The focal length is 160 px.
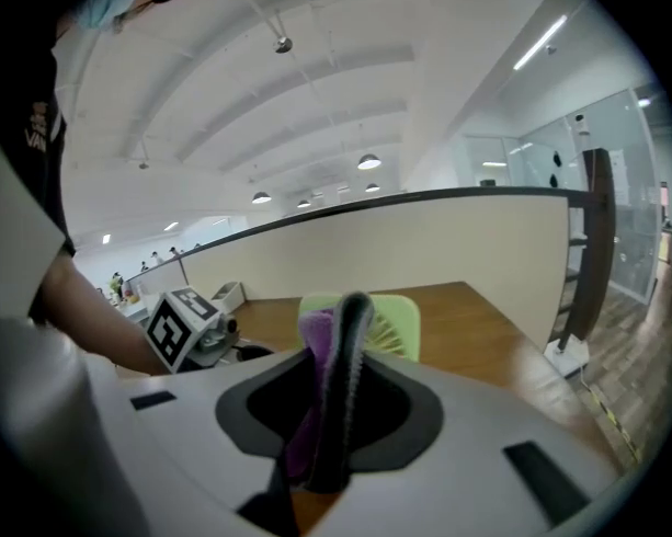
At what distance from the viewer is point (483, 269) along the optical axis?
41.1 centimetres

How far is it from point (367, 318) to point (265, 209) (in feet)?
22.86

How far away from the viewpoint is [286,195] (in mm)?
6303

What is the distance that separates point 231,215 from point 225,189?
958 millimetres

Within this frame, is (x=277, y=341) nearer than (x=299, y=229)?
Yes

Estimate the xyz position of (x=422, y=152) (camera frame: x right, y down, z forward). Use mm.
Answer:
(2010, -2683, 3096)

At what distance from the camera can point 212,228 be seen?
18.521ft

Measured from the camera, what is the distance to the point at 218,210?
4449 millimetres

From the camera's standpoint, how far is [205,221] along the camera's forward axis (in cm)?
532.8

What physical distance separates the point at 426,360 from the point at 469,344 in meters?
0.09

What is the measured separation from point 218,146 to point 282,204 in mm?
3759

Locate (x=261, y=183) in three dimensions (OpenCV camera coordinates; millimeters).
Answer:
(-2642, -3009, 5166)

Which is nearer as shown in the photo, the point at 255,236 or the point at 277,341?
the point at 277,341

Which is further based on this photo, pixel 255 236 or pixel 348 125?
pixel 348 125

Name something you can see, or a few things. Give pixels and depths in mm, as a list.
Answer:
- fan (396,321): 137 mm
- cloth (323,332): 89 mm

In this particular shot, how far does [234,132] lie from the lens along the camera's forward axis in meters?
2.73

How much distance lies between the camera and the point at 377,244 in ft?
1.56

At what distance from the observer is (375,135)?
3.75 meters
